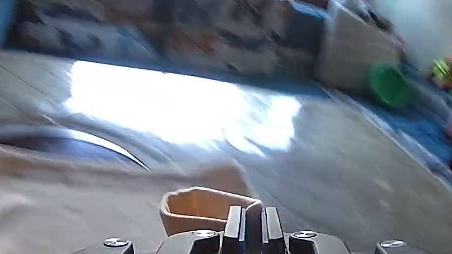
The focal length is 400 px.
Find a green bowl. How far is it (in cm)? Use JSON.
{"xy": [390, 89], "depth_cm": 223.1}
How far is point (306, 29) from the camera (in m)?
2.275
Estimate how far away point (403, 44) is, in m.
2.667
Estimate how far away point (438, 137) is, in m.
1.969
